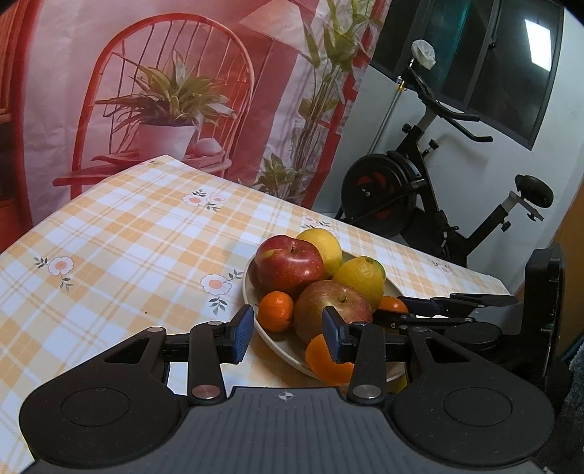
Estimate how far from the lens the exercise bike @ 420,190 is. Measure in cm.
Approximately 122.3 centimetres.
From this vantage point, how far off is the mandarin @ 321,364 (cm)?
16.7 centimetres, roughly.
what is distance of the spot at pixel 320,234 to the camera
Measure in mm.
The depth is 301 millimetres.
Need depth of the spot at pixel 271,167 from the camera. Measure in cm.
It's roughly 84.7 centimetres from the lens.
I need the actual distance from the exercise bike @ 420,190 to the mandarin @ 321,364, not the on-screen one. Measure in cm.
Around 128.9 centimetres, point to point.
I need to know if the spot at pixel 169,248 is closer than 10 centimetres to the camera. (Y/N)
N.
